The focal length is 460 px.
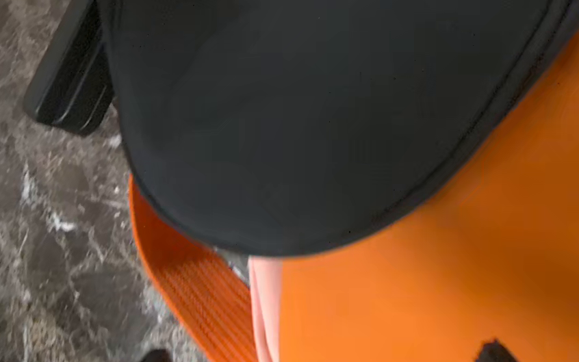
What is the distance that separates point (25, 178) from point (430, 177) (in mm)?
341

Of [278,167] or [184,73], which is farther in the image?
[184,73]

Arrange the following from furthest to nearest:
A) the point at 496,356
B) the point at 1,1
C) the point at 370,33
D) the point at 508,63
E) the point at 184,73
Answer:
the point at 1,1 > the point at 184,73 > the point at 370,33 > the point at 508,63 > the point at 496,356

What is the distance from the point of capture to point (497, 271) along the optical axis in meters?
0.15

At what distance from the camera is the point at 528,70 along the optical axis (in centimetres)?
13.2

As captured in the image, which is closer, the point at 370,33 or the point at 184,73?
the point at 370,33

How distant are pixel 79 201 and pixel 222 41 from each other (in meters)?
0.19

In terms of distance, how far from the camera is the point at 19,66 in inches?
15.51

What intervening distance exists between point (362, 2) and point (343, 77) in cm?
2.9

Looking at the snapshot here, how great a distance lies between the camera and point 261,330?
0.22 m

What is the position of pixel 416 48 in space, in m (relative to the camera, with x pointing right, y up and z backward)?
(0.045, 0.044, -0.154)

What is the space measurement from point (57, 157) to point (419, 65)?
306mm

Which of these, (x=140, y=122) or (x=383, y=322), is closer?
(x=383, y=322)

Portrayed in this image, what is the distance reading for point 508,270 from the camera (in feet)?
0.49

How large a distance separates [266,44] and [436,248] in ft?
0.35

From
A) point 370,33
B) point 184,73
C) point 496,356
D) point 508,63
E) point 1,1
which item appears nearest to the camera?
point 496,356

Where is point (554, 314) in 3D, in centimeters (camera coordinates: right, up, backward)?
(8.4, -3.8, -14.6)

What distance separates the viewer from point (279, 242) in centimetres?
17.6

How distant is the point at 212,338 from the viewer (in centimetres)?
26.6

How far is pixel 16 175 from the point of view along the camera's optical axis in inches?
15.08

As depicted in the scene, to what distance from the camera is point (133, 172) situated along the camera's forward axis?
0.761 feet

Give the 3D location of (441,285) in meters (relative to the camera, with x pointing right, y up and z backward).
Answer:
(0.053, -0.033, -0.161)

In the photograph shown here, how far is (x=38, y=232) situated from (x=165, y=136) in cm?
20.3
